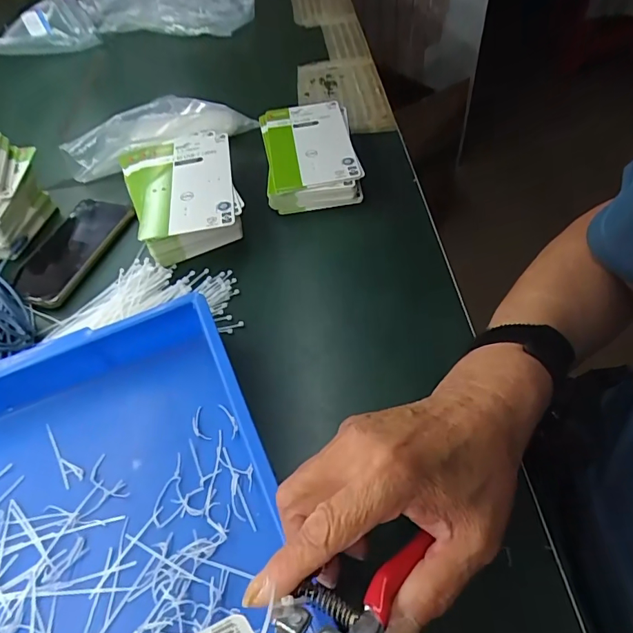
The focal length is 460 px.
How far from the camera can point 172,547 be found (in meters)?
0.313

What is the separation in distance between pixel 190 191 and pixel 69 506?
32.9 centimetres

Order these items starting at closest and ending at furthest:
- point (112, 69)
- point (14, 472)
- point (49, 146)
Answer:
1. point (14, 472)
2. point (112, 69)
3. point (49, 146)

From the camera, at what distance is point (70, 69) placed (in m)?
1.018

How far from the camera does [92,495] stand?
340 millimetres

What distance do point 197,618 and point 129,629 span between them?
43 millimetres

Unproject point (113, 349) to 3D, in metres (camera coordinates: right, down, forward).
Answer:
(-0.179, 0.029, 0.403)

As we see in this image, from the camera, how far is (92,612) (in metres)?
0.292

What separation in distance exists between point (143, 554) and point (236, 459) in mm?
86

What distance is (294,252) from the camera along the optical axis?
1.656 ft

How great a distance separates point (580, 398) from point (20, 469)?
0.416m

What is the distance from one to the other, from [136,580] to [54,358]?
18.8cm

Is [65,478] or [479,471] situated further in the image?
[65,478]

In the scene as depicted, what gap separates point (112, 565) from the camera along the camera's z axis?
0.307m

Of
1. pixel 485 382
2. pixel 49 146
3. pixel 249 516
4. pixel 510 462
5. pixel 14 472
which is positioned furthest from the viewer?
pixel 49 146

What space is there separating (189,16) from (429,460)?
3.446 feet

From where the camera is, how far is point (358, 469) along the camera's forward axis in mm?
226

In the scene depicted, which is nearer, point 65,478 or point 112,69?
point 65,478

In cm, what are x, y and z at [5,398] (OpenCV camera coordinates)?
(-26.0, 6.9, 38.3)

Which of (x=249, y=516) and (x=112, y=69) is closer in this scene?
(x=249, y=516)

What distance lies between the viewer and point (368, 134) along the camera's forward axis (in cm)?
61.6

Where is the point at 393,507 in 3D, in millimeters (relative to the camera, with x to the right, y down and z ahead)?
(36, 89, 212)

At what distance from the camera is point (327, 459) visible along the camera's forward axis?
0.795ft
